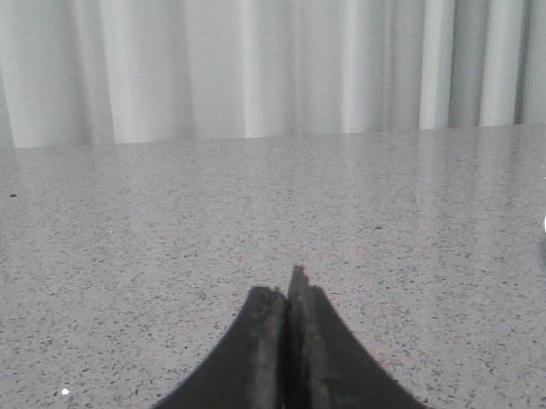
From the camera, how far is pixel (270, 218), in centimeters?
45.8
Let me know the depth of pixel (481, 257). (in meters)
0.370
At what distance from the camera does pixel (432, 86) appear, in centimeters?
73.5
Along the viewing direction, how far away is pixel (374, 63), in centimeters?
72.7
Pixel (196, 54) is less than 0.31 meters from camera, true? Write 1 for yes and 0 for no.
0
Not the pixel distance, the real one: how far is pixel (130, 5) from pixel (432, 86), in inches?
15.7
